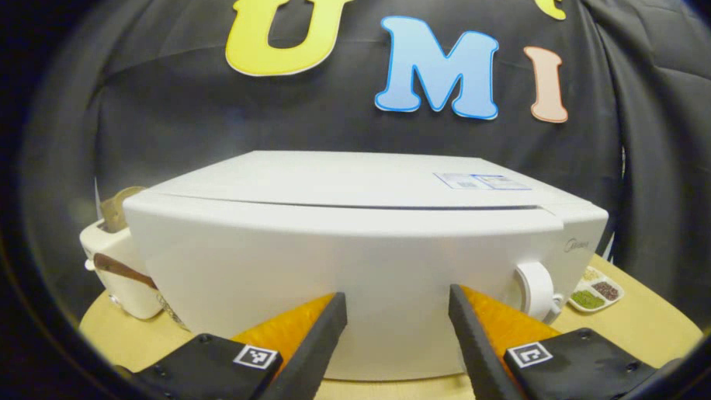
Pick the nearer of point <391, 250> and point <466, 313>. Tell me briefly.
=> Point <466, 313> sits closer.
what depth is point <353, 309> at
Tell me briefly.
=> It's 155 millimetres away.
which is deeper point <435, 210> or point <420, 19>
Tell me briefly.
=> Point <420, 19> is the more distant one.
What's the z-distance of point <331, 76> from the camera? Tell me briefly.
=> The camera is 559 millimetres from point <331, 76>.
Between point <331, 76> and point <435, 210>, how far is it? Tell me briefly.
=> approx 556 millimetres
